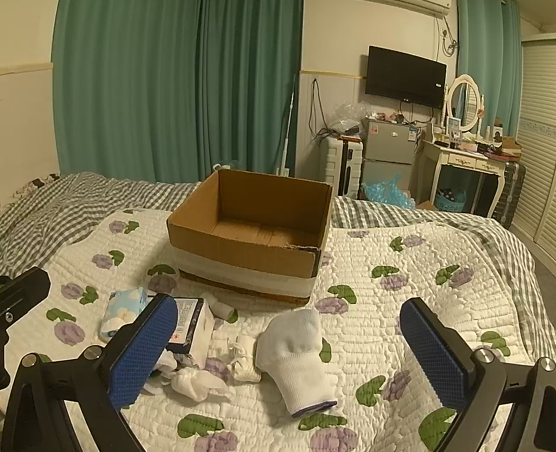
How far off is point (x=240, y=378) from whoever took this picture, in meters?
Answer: 0.253 meters
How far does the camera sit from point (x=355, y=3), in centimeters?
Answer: 158.5 centimeters
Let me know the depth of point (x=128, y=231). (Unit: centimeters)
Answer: 49.5 centimeters
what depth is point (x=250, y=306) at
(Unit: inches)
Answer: 14.7 inches
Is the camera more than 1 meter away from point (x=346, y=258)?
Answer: no
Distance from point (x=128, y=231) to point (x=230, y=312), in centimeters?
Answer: 30.4 centimeters
